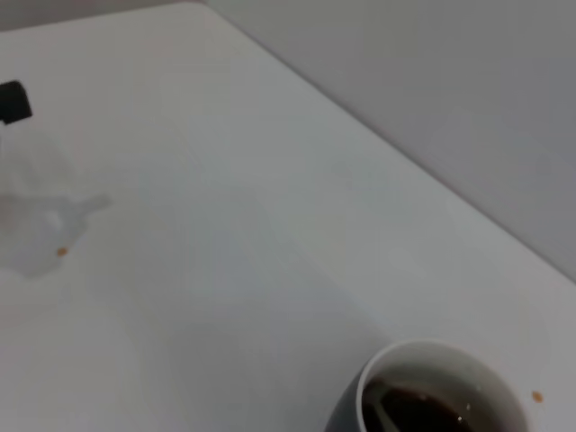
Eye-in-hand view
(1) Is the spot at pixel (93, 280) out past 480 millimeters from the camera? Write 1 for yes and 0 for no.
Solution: 0
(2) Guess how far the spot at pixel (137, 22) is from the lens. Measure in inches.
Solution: Around 25.3 inches.
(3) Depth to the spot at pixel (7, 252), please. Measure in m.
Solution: Around 0.376 meters.
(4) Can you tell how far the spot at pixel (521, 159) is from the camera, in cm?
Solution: Around 40.8 centimeters.
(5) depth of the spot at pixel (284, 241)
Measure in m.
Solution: Around 0.419 meters.
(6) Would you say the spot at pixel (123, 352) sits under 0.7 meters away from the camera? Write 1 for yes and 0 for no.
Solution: 1
